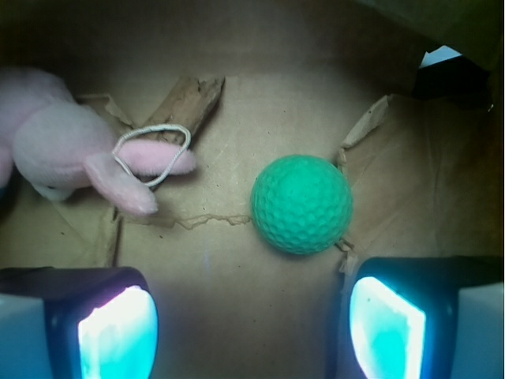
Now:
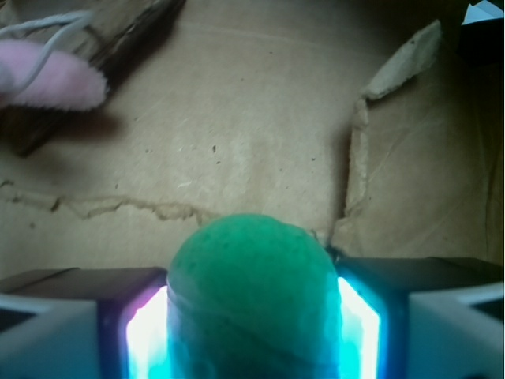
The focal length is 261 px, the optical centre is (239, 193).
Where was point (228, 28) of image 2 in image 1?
[255, 97]
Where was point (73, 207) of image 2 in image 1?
[182, 223]
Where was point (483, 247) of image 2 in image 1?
[431, 223]
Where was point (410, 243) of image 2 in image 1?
[379, 225]
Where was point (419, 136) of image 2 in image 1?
[383, 158]
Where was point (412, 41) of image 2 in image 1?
[369, 111]
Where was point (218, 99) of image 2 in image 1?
[255, 147]
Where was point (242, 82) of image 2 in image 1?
[268, 134]
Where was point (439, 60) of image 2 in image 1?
[398, 102]
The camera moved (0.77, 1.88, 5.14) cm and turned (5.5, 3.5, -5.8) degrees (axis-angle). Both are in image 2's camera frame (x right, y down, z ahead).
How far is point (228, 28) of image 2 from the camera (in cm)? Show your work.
Same point in image 1: (255, 97)
Lens distortion: too large to triangulate
Depth ≈ 8.1 cm
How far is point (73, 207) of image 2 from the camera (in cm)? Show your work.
Same point in image 1: (182, 223)
Lens distortion: too large to triangulate
Depth ≈ 6.7 cm
